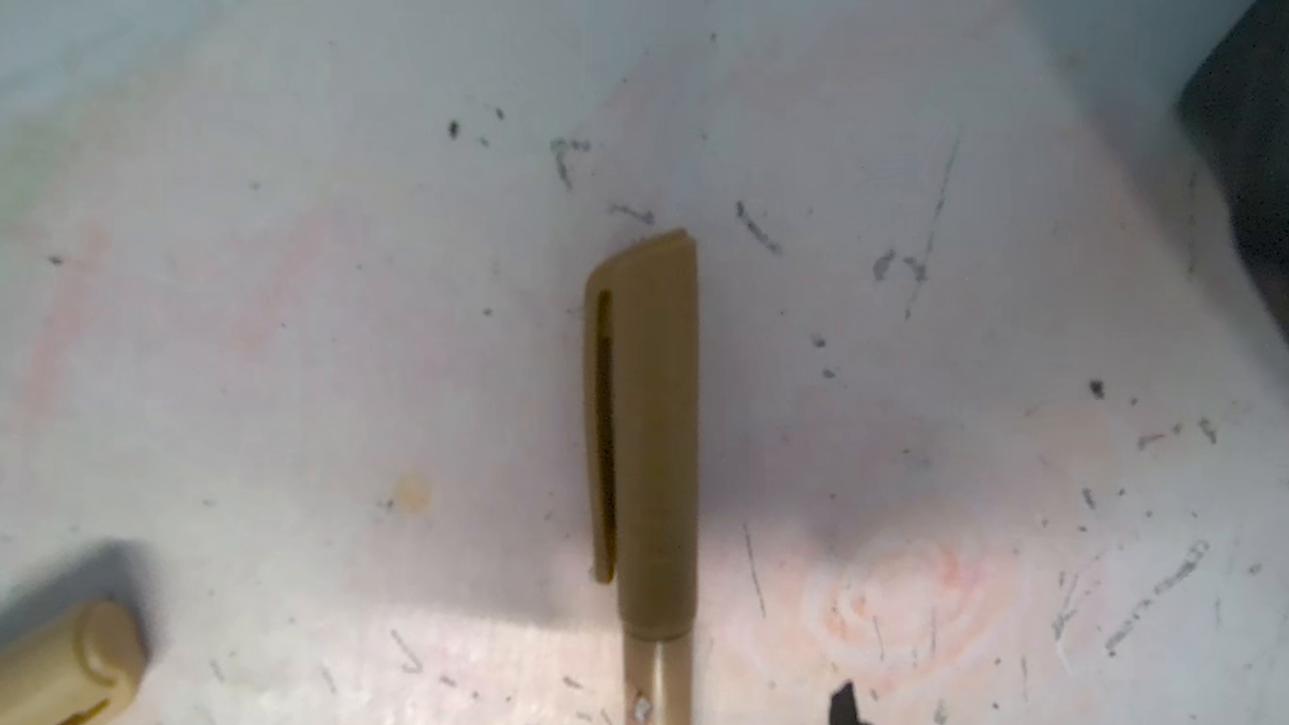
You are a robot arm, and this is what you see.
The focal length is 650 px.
Q1. What is the true length of the brown pen cap at (643,286), not its size in pixels? [inches] Leave out the unit.
A1. 2.3

Q2. The brown pen cap at (643,286) — depth? [inches] Leave out the unit.
A2. 3.6

